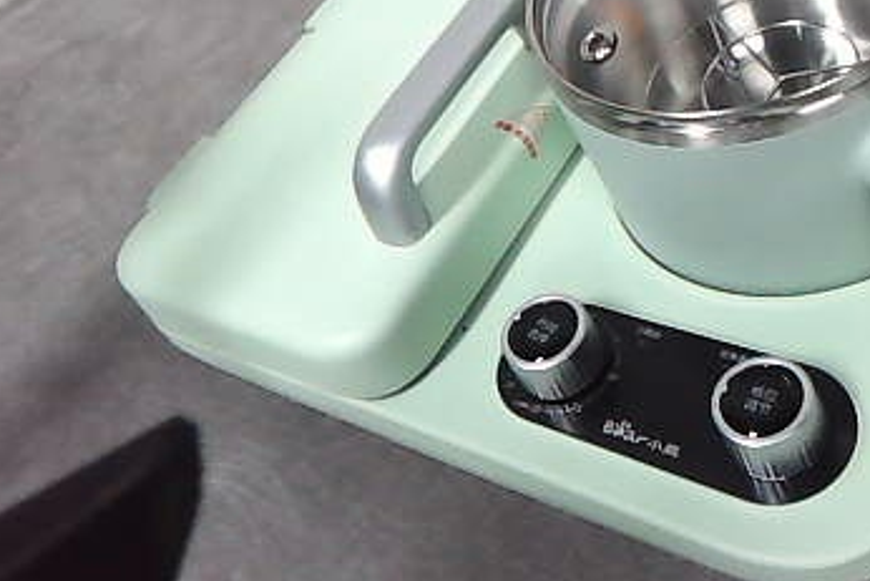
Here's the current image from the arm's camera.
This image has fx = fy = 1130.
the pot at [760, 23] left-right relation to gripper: right
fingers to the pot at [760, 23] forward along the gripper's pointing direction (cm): 27.7
